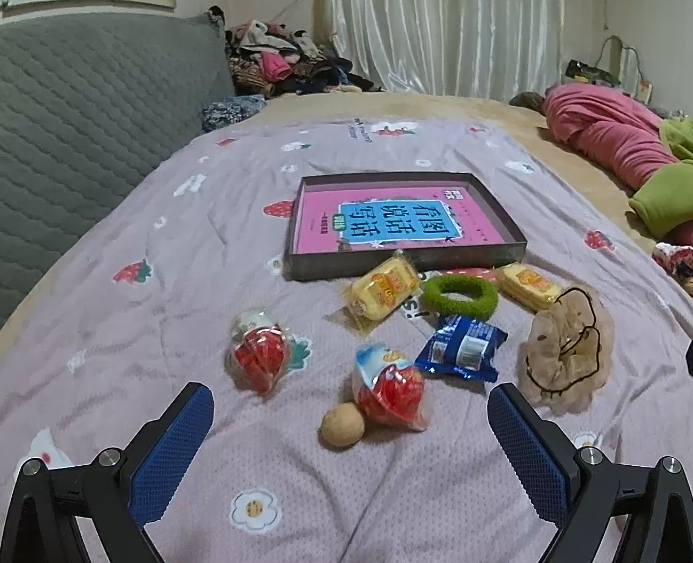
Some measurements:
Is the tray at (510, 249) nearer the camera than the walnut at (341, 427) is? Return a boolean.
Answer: False
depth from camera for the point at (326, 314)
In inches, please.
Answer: Approximately 13.4 in.
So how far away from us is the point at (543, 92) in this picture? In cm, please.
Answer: 238.6 cm from the camera.
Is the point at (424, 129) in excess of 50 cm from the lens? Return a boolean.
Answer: True
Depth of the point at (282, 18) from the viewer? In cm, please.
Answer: Roughly 200.5 cm from the viewpoint.
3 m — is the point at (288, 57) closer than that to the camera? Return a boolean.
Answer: True
